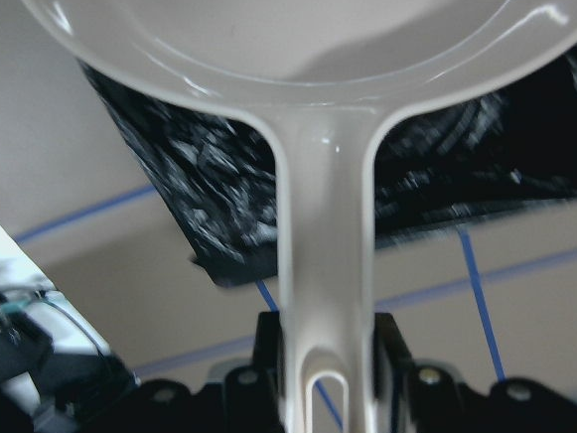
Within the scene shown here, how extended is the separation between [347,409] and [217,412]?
67 millimetres

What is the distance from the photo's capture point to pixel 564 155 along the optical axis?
1.230ft

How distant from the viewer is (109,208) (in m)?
0.496

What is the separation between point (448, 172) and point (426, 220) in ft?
0.166

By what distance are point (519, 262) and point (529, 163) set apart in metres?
0.163

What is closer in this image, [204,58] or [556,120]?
[204,58]

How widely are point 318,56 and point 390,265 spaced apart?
352mm

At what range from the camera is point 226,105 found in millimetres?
153

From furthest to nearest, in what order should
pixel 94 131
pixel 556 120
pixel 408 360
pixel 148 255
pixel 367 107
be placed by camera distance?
1. pixel 148 255
2. pixel 94 131
3. pixel 556 120
4. pixel 367 107
5. pixel 408 360

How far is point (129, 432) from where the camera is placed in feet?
0.295

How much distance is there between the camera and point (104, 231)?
0.512 meters

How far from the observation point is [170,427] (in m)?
0.098

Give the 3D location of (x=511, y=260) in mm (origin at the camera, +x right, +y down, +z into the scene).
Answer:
(243, 48, 500)

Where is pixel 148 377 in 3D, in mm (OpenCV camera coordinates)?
(-196, 226, 648)

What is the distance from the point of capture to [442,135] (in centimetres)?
36.9

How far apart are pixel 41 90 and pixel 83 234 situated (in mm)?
158

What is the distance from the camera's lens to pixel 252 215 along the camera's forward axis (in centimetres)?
41.7

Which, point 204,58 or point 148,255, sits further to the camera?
point 148,255

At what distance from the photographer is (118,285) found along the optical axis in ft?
1.814

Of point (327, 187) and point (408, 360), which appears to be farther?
point (327, 187)

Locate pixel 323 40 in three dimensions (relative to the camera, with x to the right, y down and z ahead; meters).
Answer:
(0.014, -0.073, 0.194)

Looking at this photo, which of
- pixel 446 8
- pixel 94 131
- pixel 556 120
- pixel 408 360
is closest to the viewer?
pixel 408 360

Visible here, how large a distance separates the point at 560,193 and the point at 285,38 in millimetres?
314
